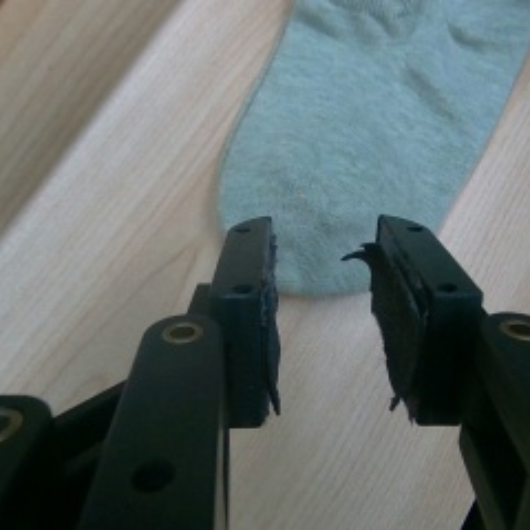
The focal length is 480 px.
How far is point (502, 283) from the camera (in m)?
0.176
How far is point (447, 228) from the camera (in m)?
0.173
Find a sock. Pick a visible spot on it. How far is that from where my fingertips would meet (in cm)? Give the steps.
Where the fingertips would meet: pixel (332, 297), depth ~ 11.4 cm
Sock: pixel (374, 104), depth ~ 17.2 cm
Forward = object depth - fingertip depth = 17.2 - 11.4 = 5.8 cm
Right of the fingertips ~ 2.0 cm
Down from the fingertips ~ -6.5 cm
Distance = sqrt(forward**2 + right**2 + down**2) = sqrt(5.8**2 + 2.0**2 + (-6.5)**2) = 8.9 cm
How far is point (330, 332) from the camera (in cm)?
16.0
